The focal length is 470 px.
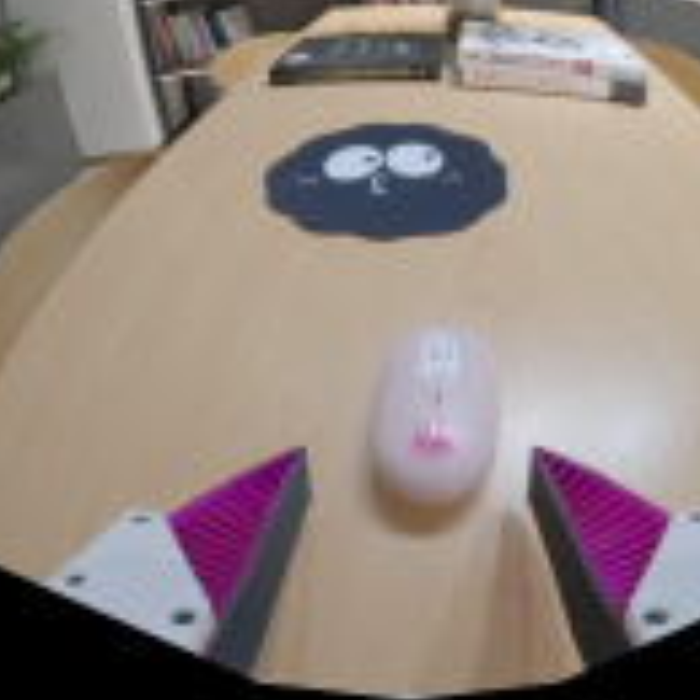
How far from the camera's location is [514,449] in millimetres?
224

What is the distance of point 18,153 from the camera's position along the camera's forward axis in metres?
1.82

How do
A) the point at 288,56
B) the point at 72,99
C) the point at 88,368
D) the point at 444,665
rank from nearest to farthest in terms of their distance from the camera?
the point at 444,665
the point at 88,368
the point at 288,56
the point at 72,99

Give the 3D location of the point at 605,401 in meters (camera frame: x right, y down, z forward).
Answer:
(0.138, 0.033, 0.231)

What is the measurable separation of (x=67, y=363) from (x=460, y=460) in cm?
26.8

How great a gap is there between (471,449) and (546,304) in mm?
135

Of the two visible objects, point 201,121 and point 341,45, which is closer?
point 201,121

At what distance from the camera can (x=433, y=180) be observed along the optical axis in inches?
14.99

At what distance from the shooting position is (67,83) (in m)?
1.94

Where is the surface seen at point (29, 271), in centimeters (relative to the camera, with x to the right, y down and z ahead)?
(-39.5, -7.4, 46.8)

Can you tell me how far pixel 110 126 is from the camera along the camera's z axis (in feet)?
7.02

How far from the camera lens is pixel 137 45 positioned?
5.898ft

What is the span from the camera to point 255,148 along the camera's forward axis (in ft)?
1.52

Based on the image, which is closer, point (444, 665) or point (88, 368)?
point (444, 665)

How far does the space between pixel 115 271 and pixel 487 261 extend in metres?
0.29

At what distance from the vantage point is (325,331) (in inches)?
11.36

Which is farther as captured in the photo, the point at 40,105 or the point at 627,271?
the point at 40,105

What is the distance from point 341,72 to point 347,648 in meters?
0.64

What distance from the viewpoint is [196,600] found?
0.08m

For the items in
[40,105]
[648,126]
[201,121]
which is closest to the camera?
[648,126]

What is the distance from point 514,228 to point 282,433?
22.6 centimetres

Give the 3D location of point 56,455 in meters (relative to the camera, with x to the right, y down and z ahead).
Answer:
(-0.184, 0.073, 0.244)

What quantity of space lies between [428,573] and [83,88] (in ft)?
9.04
